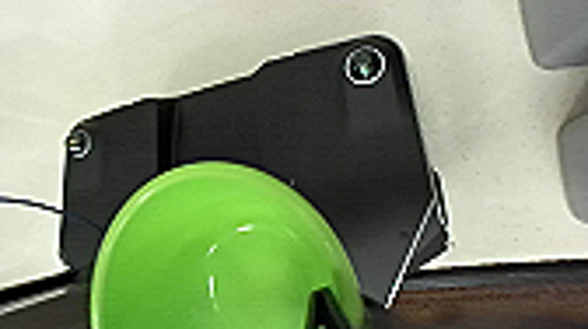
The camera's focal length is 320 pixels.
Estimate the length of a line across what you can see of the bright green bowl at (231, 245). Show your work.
True size ≈ 11.3 cm
Edge pixels: (103, 245), (341, 245)
Size in pixels = 341 - 103 = 238 px
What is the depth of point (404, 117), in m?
0.416
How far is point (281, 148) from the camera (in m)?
0.460
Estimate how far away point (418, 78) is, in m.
0.686
